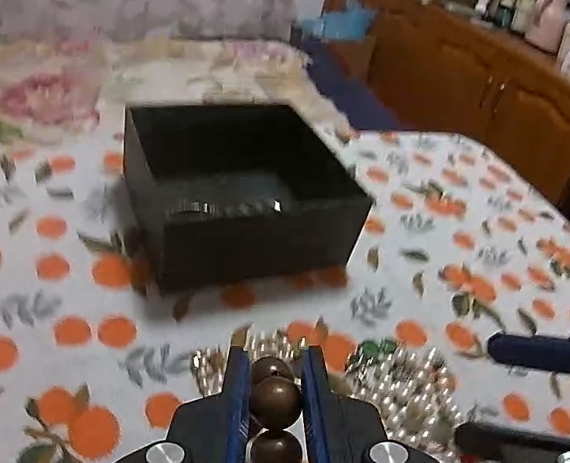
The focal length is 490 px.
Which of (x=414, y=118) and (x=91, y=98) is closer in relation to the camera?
(x=91, y=98)

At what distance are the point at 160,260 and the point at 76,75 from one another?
3.471 ft

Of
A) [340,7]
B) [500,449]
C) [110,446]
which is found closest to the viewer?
[500,449]

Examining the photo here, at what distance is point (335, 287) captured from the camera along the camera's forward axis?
1.009 ft

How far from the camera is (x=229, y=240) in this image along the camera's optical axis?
26.3 cm

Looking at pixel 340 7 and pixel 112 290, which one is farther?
pixel 340 7

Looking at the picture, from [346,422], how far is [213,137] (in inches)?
11.68

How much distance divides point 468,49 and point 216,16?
45.21 inches

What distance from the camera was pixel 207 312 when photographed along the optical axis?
0.269m

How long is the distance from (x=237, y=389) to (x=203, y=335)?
16.3cm

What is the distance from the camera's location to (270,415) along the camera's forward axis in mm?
112

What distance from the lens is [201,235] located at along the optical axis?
0.251m

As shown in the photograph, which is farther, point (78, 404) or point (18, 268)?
point (18, 268)

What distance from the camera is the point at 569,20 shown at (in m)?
1.492

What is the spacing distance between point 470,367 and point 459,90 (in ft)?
5.152

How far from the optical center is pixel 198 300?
27.4 centimetres

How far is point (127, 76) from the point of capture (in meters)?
1.160

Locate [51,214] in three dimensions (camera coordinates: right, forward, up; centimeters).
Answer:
(-15.7, 30.0, 1.2)

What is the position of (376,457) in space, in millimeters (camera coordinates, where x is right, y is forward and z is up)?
(15, 74, -37)

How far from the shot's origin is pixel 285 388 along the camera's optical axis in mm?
114

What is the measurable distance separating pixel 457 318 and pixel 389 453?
0.257 metres

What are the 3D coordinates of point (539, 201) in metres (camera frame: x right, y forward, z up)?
(0.280, 0.482, 0.034)

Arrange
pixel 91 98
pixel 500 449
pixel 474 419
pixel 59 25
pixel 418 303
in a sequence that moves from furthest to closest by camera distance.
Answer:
pixel 59 25, pixel 91 98, pixel 418 303, pixel 474 419, pixel 500 449
